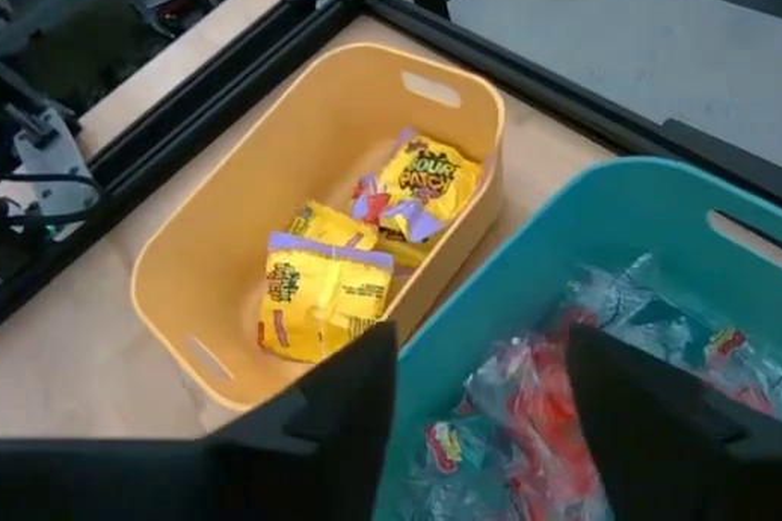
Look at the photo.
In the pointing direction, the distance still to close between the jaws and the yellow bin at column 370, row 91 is 10 inches.
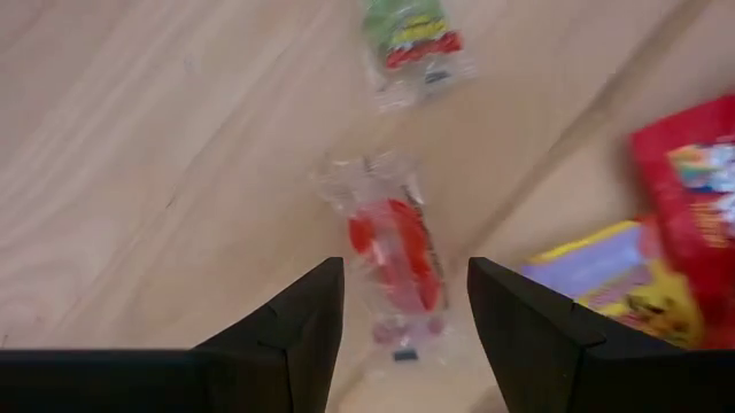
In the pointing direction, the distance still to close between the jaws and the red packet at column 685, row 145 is 1 inch.
